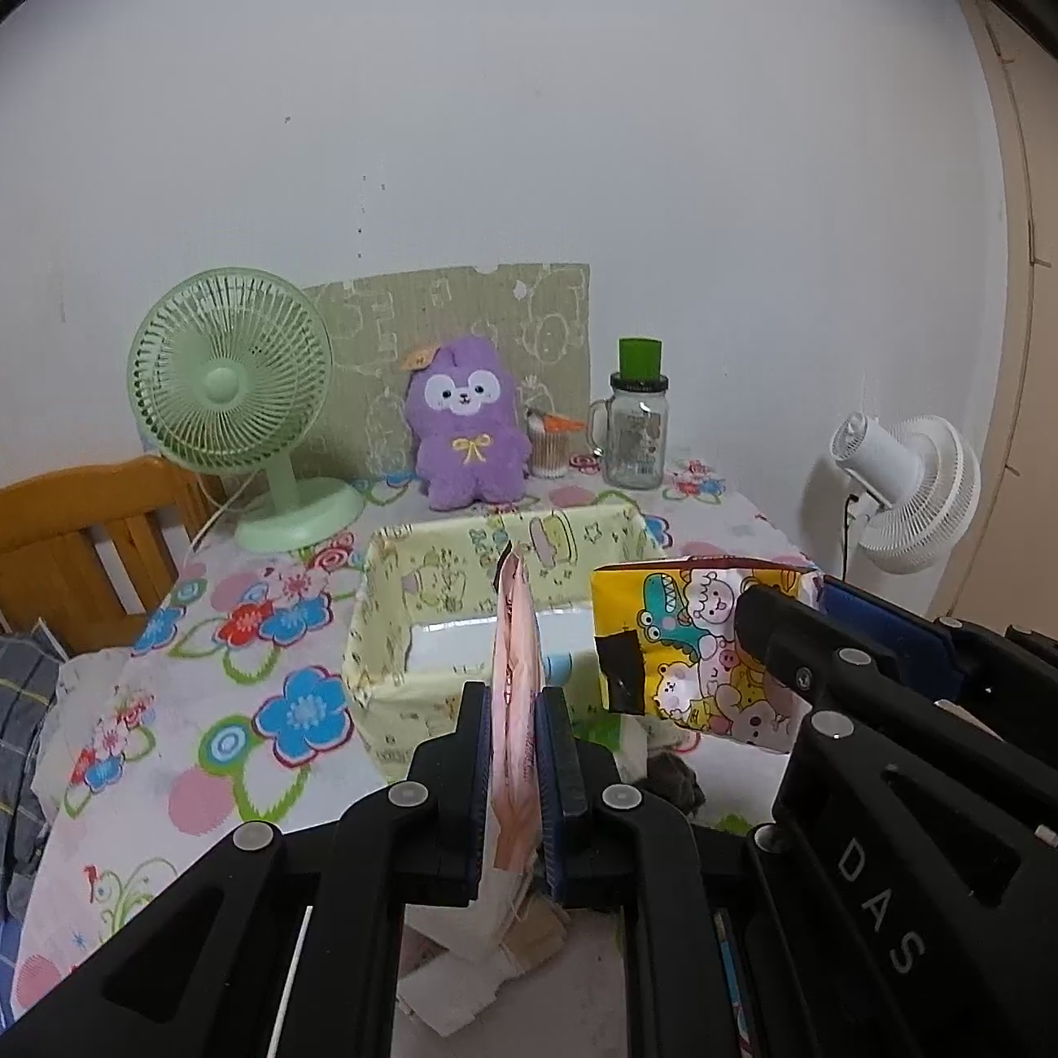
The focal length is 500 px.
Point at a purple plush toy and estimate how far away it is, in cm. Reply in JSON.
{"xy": [472, 453], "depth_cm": 56.5}
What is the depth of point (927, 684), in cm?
8.6
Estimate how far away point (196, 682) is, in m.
0.363
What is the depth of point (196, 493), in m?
0.618
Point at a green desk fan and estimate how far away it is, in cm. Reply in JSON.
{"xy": [228, 365], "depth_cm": 37.9}
